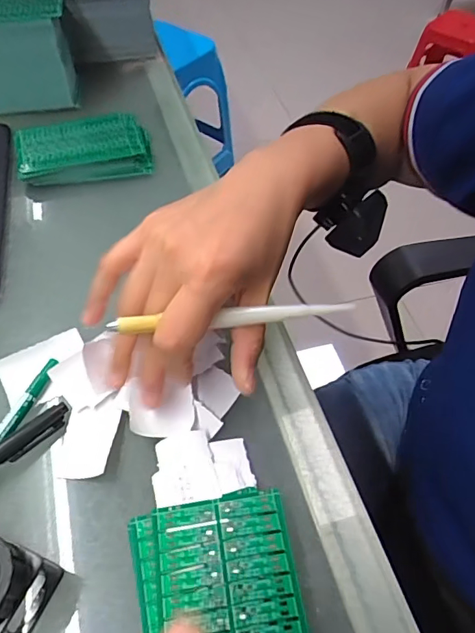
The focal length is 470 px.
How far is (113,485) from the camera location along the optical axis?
0.893ft

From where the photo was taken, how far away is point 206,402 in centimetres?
29.8

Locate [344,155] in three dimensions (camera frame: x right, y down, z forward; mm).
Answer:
(73, -109, 317)

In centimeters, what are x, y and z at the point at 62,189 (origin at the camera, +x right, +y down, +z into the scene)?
(-16.2, -11.8, 43.3)

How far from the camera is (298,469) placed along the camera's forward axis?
0.283m

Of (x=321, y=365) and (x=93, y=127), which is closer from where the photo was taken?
(x=93, y=127)

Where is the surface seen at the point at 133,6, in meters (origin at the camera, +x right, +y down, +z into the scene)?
(-0.119, -0.356, 0.537)

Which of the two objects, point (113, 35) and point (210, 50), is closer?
point (113, 35)

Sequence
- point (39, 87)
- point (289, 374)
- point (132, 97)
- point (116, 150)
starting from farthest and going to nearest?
point (132, 97) > point (39, 87) > point (116, 150) > point (289, 374)

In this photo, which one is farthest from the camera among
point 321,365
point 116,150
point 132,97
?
point 321,365

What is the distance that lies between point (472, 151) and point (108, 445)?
0.297 metres

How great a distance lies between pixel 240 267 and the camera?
0.240 m

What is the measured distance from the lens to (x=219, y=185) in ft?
0.895

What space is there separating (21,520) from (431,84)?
0.396m

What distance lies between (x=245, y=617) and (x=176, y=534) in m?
0.051

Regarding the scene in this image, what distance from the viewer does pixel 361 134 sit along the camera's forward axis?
334mm

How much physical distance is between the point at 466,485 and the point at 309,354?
0.592 meters

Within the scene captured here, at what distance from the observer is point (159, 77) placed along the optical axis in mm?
556

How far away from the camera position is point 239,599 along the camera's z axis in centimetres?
22.9

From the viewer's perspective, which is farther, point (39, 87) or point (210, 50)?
point (210, 50)

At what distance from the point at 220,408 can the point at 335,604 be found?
0.122 m

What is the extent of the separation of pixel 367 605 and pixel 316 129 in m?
0.292

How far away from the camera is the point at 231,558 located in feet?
0.785
